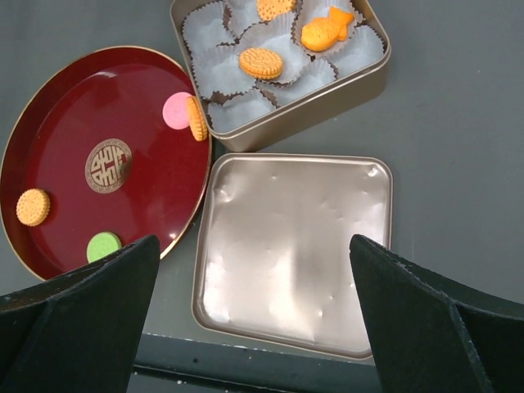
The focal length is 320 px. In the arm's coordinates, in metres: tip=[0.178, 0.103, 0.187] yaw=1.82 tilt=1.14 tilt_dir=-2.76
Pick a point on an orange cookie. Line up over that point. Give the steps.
Orange cookie: at (260, 63)
Spot straight below the gripper: (306, 262)
Offset right in the image ≈ -0.039 m
Offset up in the image ≈ 0.209 m
Image right, in the arm's axes = (cos(yaw), sin(yaw)) = (cos(1.82), sin(1.82)) = (-0.247, 0.969)
Image up, in the arm's axes = (-sin(yaw), cos(yaw)) = (-0.969, -0.247)
Move = offset right × image right + offset up × image up = -0.039 × (-0.247, 0.969) + 0.209 × (-0.969, -0.247) = (-0.193, -0.089) m
Target = tip + move = (0.178, 0.103) + (-0.193, -0.089) = (-0.015, 0.014) m
Length of the move = √((-0.193)² + (-0.089)²) = 0.213 m
Lined up before the move (within 0.02 m)? 0.213 ≥ 0.02, so no
